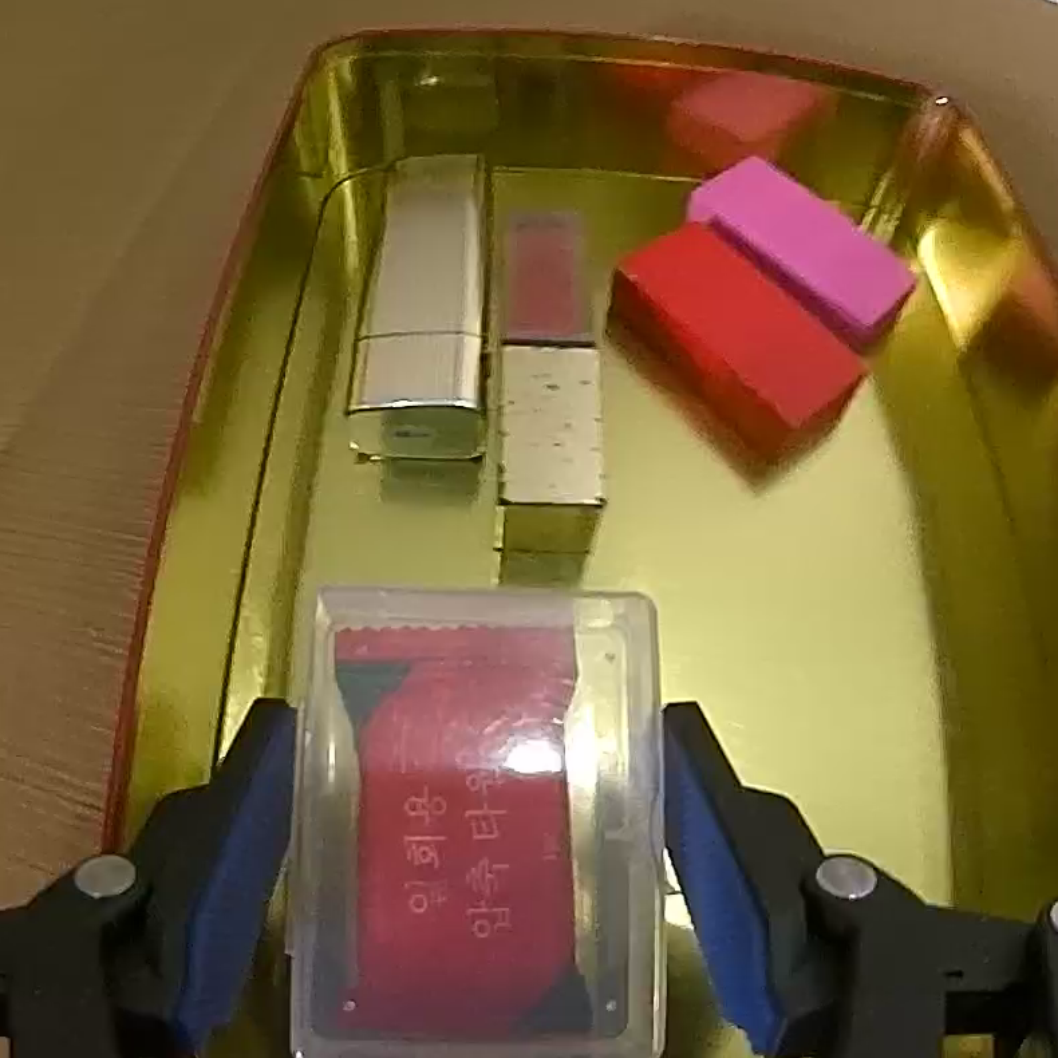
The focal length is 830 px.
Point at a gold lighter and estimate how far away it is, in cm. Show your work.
Position in the image: (417, 354)
Edges: (366, 308), (484, 308)
Size in the image = 484 - 366 = 118 px
Physical size ≈ 2.7 cm
Distance = focal length × physical size / size in the image = 830 × 2.7 / 118 = 19.0 cm
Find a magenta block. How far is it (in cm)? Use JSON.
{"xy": [848, 275], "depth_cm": 19.6}
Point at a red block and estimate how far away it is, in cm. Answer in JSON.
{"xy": [766, 366], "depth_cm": 18.1}
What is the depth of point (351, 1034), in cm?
9.4
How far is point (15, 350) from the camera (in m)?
0.217
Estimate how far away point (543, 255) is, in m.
0.193
